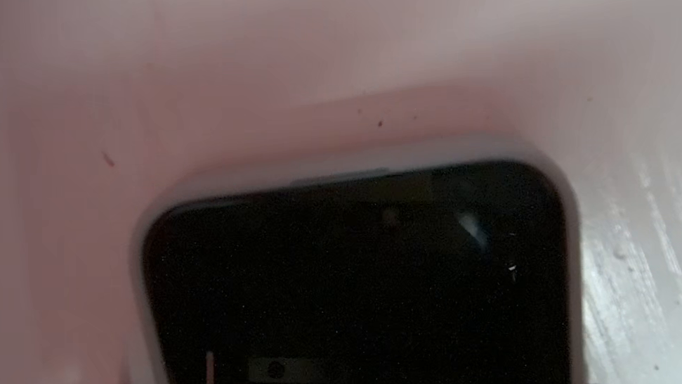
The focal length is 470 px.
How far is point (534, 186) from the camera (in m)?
0.075
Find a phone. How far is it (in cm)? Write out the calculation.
Location: (359, 292)
Opposite edges: (156, 370), (582, 349)
Size in pixels = sqrt((582 - 156)^2 + (370 - 349)^2) = 427 px
True size: about 7.4 cm
Depth = focal length * true size / size in pixels = 470 * 7.4 / 427 = 8.1 cm
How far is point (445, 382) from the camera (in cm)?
8.3
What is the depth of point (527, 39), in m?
0.080
